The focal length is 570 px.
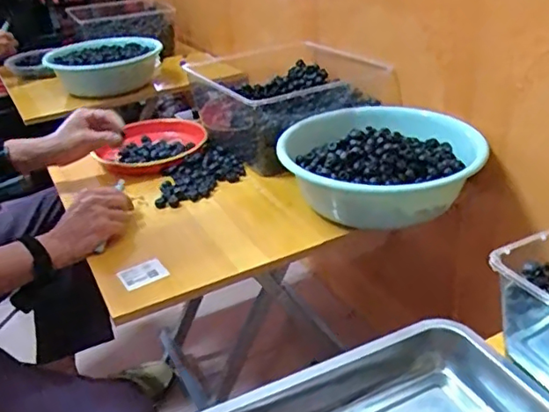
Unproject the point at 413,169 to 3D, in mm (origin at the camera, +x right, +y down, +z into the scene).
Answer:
(204, -54, 841)

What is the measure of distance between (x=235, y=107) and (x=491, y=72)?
0.48 meters

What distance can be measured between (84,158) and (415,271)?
0.99 metres

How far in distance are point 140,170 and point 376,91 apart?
467 mm

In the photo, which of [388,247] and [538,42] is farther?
[388,247]

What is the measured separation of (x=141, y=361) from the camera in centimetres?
127.9

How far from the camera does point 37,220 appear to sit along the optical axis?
121.2 centimetres

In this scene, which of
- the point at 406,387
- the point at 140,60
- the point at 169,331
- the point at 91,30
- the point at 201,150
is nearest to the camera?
the point at 406,387

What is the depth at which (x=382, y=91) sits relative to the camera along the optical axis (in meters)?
1.09

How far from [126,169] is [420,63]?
567 mm

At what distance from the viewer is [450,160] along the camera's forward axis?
893 mm

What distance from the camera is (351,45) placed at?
60.47 inches

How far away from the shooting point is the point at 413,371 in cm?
56.3

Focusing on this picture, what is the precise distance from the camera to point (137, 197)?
96.5 cm

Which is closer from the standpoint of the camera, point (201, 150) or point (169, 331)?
point (201, 150)

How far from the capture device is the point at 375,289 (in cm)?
166.0

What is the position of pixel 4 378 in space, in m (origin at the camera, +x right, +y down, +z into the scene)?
(-0.362, 0.232, 0.768)

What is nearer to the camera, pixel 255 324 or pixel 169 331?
pixel 255 324

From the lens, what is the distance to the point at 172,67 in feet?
6.01

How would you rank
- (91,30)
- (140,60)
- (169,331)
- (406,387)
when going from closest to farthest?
(406,387) → (169,331) → (140,60) → (91,30)

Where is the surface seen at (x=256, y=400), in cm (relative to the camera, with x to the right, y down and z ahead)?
(-1.6, 17.3, 51.2)

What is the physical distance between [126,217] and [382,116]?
45.1cm

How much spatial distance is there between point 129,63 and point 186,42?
0.45 m
